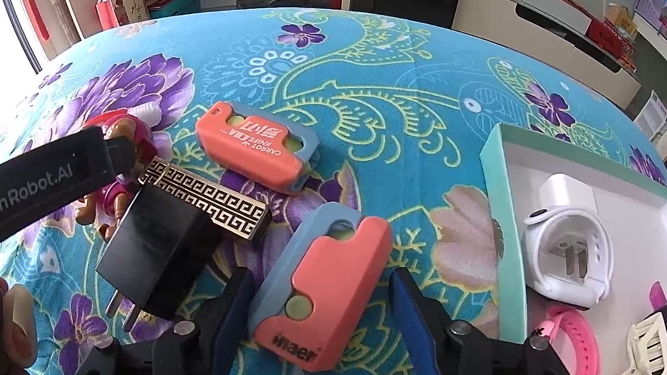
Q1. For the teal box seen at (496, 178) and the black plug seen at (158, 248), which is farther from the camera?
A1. teal box

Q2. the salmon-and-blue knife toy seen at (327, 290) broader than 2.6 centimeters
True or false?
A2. true

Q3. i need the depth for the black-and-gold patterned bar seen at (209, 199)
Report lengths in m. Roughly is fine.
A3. 0.13

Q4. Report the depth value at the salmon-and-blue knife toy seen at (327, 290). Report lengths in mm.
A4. 98

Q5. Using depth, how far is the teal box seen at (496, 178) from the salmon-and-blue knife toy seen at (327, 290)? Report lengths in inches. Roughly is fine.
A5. 4

